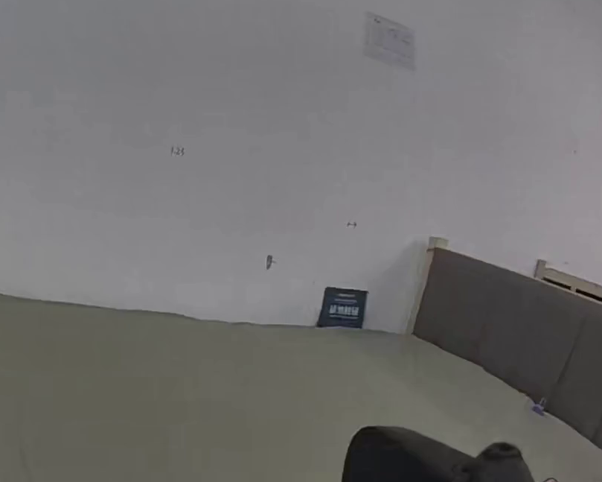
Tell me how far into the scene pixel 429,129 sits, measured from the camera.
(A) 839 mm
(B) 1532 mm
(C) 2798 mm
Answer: (B) 1532 mm
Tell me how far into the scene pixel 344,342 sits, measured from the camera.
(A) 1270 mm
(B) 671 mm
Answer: (A) 1270 mm
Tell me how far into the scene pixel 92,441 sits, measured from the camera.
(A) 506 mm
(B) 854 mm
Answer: (A) 506 mm
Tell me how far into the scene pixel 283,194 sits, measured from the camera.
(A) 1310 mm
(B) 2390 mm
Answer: (A) 1310 mm
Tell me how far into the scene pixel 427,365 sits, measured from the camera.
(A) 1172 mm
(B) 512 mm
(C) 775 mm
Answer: (A) 1172 mm
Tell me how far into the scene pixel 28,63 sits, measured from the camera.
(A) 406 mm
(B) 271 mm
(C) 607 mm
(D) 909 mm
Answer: (D) 909 mm
